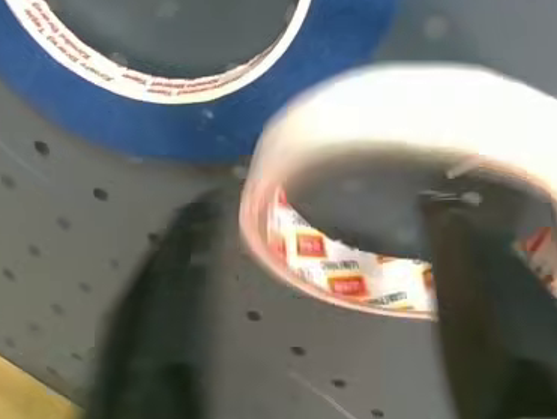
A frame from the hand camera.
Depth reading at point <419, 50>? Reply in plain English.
15 centimetres from the camera.
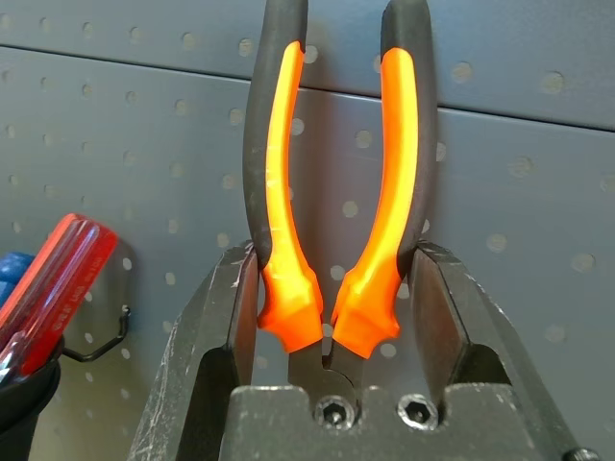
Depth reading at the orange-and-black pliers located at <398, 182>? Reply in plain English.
12 centimetres from the camera.
